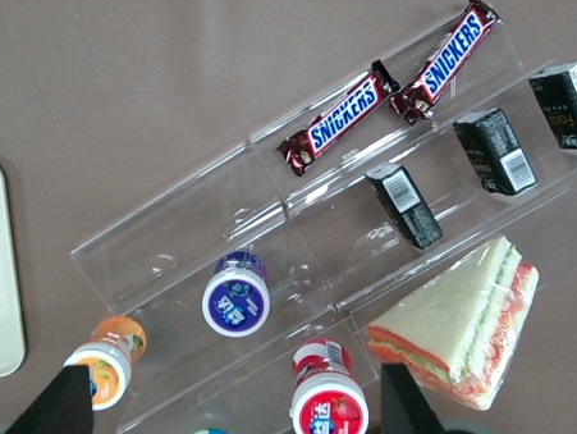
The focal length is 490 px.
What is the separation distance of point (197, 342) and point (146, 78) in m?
0.311

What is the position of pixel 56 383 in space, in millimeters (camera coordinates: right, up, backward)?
(-59, -43, -125)

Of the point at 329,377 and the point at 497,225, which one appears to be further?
the point at 497,225

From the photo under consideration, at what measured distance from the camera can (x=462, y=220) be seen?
0.549 meters

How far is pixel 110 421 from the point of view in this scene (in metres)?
0.603

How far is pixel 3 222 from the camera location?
1.830 feet

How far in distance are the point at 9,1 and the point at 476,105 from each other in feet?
1.671

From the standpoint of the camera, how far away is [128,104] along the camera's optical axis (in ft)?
1.774

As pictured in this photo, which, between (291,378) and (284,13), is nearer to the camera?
(291,378)

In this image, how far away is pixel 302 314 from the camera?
1.917 ft

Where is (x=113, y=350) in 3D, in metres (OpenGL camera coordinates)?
(-0.149, -0.113, -0.417)

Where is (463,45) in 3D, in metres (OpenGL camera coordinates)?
(0.177, 0.174, -0.497)

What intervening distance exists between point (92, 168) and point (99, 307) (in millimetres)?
165

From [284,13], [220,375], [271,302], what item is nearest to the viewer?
[220,375]

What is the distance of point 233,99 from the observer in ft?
1.780

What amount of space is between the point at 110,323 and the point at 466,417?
0.436 m

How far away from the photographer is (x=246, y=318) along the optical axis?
1.340 feet

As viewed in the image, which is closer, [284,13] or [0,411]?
[284,13]

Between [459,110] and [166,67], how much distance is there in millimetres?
328

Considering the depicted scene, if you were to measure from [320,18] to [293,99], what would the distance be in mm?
91

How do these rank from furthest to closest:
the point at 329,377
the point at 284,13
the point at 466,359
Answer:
the point at 284,13 → the point at 329,377 → the point at 466,359

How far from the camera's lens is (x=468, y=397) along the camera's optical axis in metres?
0.336

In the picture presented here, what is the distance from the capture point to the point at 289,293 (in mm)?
581
